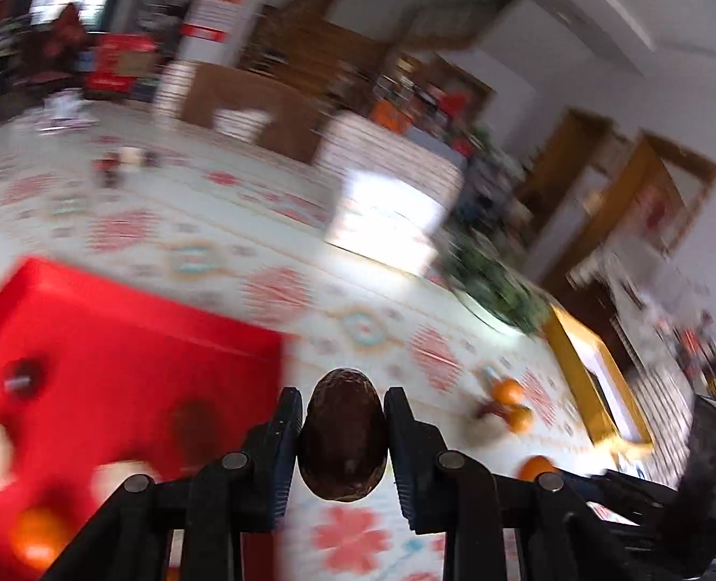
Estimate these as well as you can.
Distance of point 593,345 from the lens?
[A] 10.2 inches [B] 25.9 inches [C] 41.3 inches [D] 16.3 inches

B

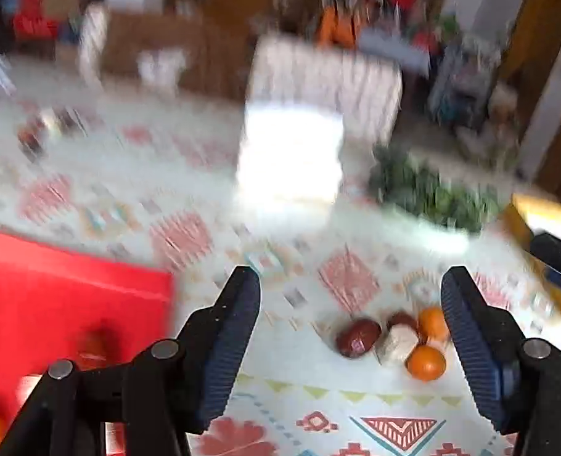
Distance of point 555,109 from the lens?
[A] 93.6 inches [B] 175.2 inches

A

